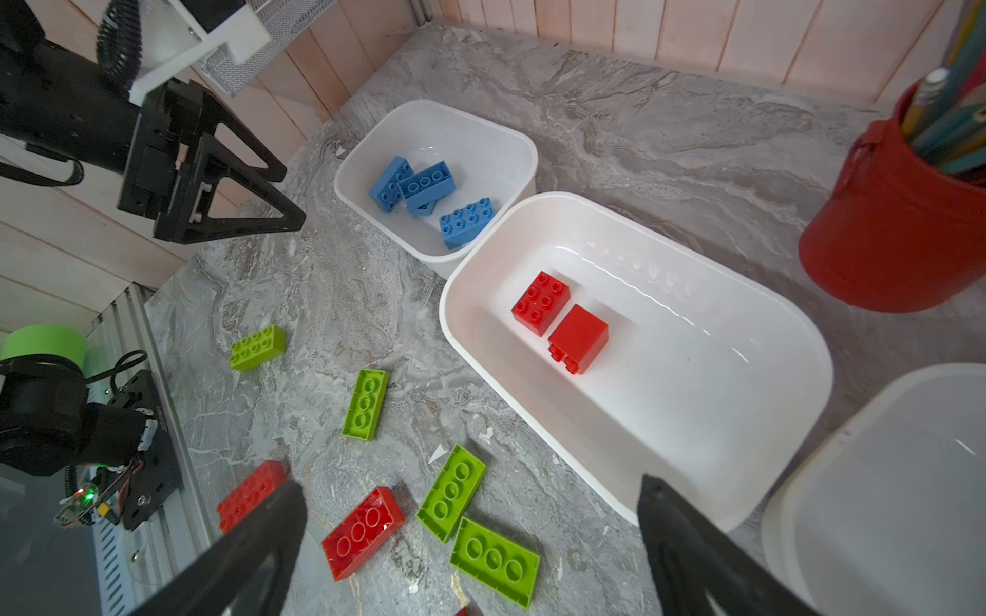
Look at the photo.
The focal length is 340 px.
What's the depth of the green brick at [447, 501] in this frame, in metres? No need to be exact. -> 0.29 metres
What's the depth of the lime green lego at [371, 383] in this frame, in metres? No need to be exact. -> 0.36 metres
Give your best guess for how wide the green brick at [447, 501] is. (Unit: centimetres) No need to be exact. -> 3 centimetres
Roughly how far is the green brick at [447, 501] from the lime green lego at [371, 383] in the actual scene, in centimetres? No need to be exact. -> 14 centimetres
